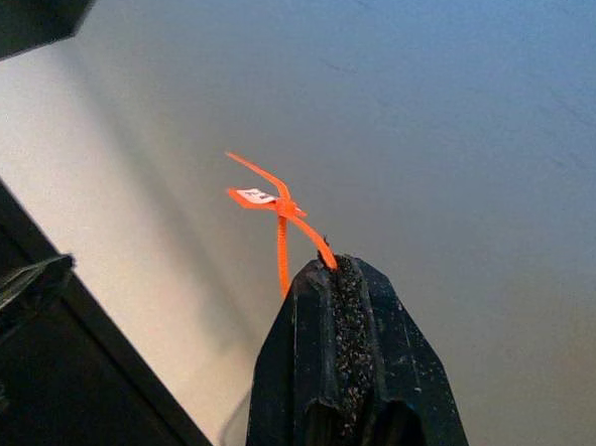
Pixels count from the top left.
The surface at (272, 414) is how far from the camera? I need it in millimetres. Answer: About 67 millimeters
What is the true 3D distance from the surface at (374, 297) to the surface at (272, 414)? I need it in millimetres. Answer: About 32 millimeters
What's the z-distance of the surface at (415, 360) from the camera? I need it in millimetres. Answer: About 74 millimeters
The surface at (423, 431) is it farther from camera than the surface at (374, 297)? Answer: No
What depth does the camera see the surface at (260, 357) at? I need it in millimetres. Answer: About 78 millimeters
Would you say the surface at (424, 362) sits under 180 millimeters away from the camera? Answer: Yes
In this image, is the surface at (383, 408) over 40 millimeters away from the camera? Answer: Yes
